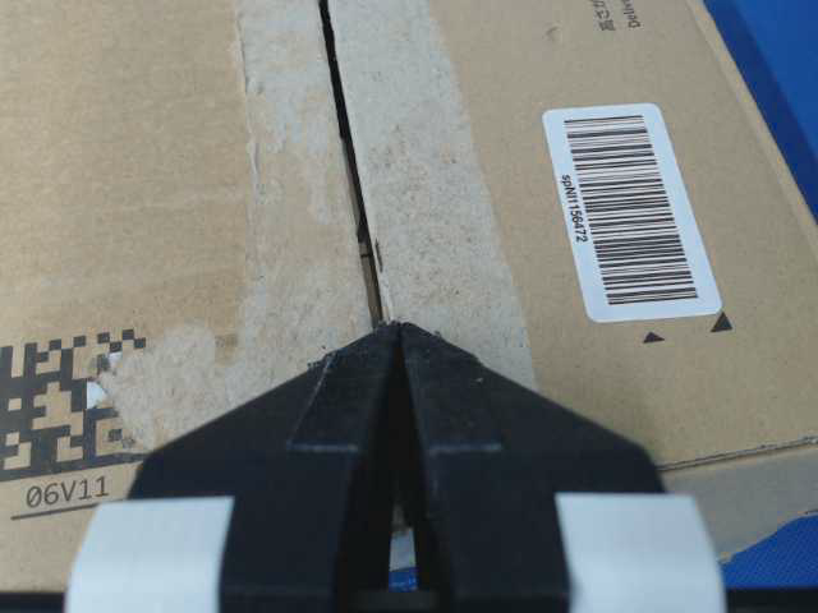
I'd like to know the width of the barcode label. In cm, please. -> 2.8
what depth is the box at 481,222 at
In cm, please. -> 18.1
